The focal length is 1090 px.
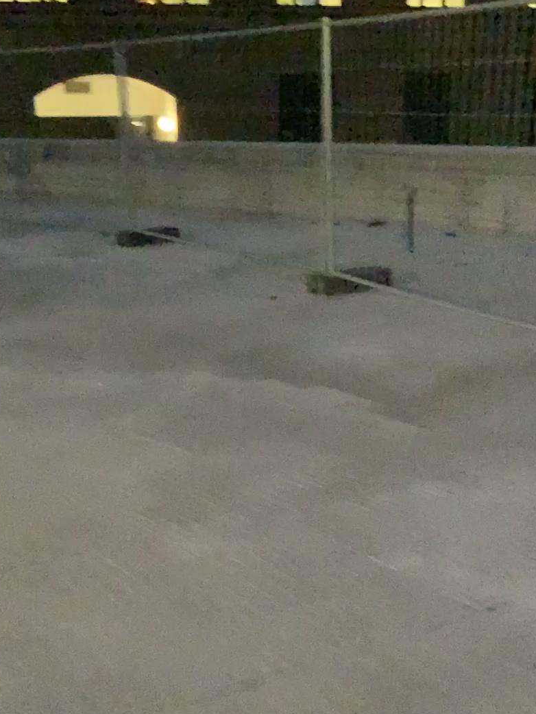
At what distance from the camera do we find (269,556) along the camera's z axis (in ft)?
12.0

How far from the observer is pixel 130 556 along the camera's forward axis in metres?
3.64

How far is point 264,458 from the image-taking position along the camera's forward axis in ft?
15.3

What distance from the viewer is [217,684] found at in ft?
9.24

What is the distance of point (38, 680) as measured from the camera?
2.85 m

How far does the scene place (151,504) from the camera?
13.5ft

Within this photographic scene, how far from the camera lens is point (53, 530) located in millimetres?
3878

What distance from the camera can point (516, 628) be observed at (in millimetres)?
3130

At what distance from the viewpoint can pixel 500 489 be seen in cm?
430
